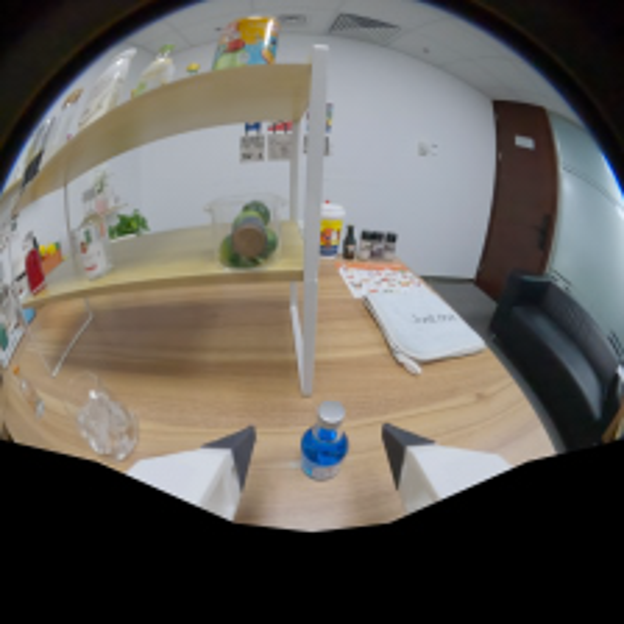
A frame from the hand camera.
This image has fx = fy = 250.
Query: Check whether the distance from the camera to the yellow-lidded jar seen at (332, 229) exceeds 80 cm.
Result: No.
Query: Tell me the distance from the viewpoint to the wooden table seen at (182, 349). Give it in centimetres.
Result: About 33.3 cm.
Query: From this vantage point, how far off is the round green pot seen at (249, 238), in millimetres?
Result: About 164 mm.
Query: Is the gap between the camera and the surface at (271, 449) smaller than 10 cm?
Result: No.
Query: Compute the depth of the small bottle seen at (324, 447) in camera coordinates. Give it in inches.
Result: About 6.6 in.
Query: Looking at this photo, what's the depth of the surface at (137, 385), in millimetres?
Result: About 261 mm.
